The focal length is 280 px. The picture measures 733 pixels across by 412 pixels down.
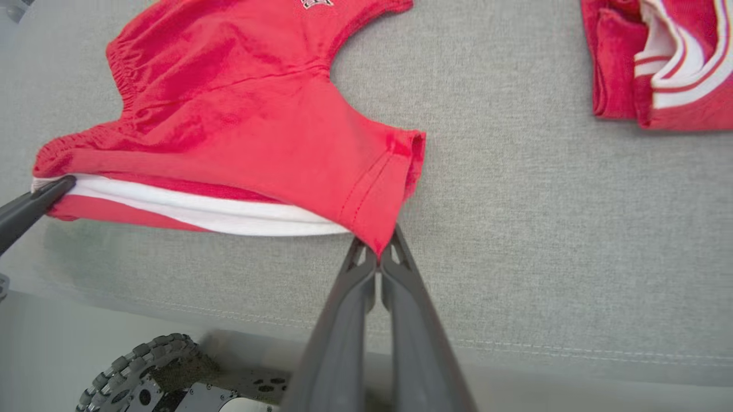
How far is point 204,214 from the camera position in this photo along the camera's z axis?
0.21 metres

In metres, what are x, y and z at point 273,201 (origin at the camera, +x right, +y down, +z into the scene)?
(-0.062, -0.002, 0.195)

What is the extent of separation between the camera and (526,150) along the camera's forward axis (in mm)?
197

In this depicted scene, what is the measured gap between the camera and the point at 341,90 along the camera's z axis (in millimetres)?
227

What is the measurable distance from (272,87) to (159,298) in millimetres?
204

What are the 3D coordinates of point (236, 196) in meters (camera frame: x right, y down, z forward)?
(-0.091, -0.005, 0.202)

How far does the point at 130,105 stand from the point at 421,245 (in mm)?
287

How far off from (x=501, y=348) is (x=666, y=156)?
0.17m

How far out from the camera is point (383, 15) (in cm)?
23.6

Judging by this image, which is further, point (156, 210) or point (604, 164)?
point (156, 210)

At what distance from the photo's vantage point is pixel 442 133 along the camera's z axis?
0.682ft

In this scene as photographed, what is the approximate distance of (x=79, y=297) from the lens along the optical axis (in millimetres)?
258

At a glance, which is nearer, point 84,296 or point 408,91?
point 408,91

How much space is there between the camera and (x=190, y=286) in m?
0.23

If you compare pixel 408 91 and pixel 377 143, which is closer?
pixel 377 143

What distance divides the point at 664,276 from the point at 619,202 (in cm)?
5.5

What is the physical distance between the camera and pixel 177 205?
0.21 meters

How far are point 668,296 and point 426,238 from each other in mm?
159

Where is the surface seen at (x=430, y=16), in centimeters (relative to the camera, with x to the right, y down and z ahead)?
(5.5, -15.3, 22.9)

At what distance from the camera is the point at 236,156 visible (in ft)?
0.71

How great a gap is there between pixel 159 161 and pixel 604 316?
1.083 feet
